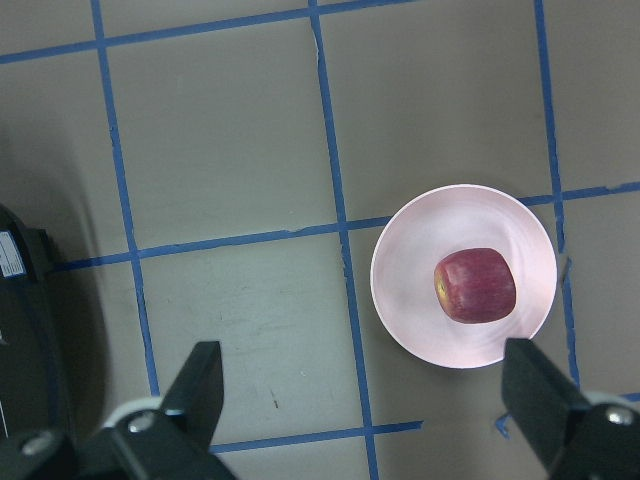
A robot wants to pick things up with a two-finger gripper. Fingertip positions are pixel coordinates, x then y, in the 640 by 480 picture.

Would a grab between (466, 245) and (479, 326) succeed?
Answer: Yes

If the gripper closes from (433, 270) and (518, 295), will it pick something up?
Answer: Yes

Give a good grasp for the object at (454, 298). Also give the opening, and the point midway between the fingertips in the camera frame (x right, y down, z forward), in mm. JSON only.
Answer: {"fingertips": [[430, 291], [516, 279]], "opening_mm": 88, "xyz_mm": [147, 48, 472]}

